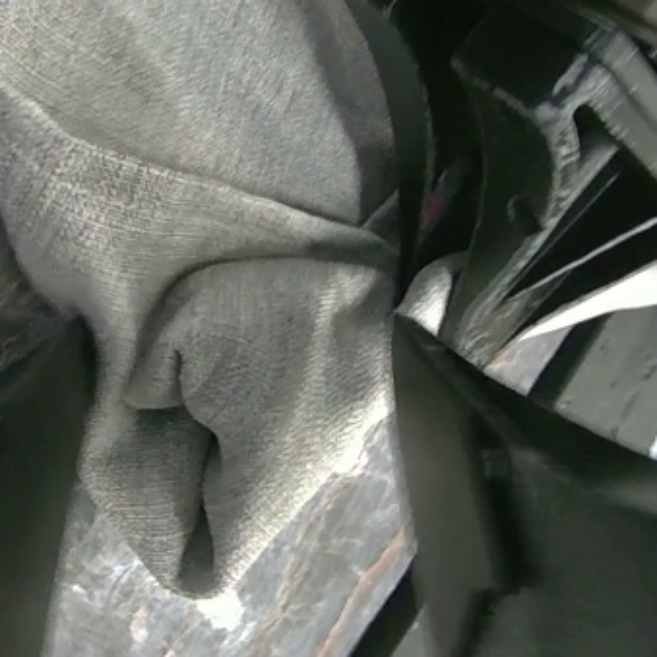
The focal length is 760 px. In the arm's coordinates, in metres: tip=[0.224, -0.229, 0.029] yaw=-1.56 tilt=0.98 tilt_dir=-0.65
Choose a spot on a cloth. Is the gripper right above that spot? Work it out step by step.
Cloth: pixel (173, 86)
Going straight down, the gripper lands at: (210, 329)
Error right in the picture ≈ 0.002 m
Error up in the picture ≈ 0.049 m
Picture right, in the arm's axes = (cos(yaw), sin(yaw)) = (cos(-1.56), sin(-1.56)) = (0.011, -1.000)
Picture up, in the arm's axes = (-sin(yaw), cos(yaw)) = (1.000, 0.011)
Move = error right × picture right + error up × picture up = 0.002 × (0.011, -1.000) + 0.049 × (1.000, 0.011) = (0.049, -0.001) m
New position = tip + move = (0.224, -0.229) + (0.049, -0.001) = (0.273, -0.230) m
Distance to move = √(0.049² + (-0.001)²) = 0.049 m
Lined up (within 0.02 m)? 0.049 ≥ 0.02, so no
